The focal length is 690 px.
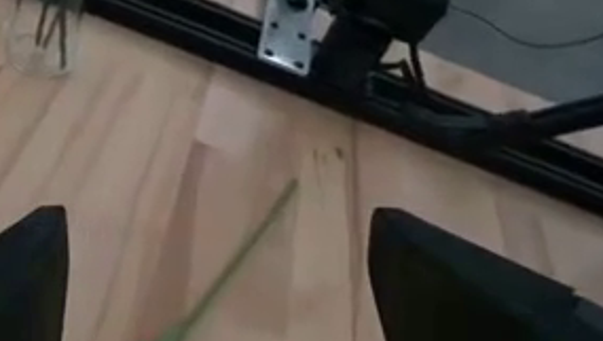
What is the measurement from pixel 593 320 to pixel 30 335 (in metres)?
0.062

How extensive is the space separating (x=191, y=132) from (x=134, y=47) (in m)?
0.110

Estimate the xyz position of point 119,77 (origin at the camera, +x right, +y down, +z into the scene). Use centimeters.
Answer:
(-15.4, -7.8, 56.0)

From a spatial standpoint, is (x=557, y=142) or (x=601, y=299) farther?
(x=557, y=142)

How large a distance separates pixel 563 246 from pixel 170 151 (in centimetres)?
36.5

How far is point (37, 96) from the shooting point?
0.500 metres

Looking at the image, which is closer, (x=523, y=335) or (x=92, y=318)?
(x=523, y=335)

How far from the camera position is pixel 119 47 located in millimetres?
588

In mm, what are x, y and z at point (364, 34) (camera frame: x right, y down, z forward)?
(54, -121, 624)

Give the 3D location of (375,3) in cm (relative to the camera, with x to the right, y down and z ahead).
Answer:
(5.9, -14.0, 58.7)

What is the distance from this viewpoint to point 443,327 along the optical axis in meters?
0.091

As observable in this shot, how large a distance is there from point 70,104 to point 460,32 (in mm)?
2661

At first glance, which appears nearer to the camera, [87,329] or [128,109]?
[87,329]

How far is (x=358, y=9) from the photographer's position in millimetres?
603

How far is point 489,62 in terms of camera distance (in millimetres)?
2895

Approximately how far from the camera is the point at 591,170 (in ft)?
2.442

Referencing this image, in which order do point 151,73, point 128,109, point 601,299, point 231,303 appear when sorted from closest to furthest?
1. point 231,303
2. point 128,109
3. point 151,73
4. point 601,299

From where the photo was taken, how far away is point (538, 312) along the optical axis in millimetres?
78

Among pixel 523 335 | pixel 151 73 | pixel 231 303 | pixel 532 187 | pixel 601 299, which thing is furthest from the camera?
pixel 532 187

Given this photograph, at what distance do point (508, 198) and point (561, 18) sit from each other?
3.165 m

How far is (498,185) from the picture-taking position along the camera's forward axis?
27.16 inches

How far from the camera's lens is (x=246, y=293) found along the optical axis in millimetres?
462

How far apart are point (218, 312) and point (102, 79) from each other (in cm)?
22.7
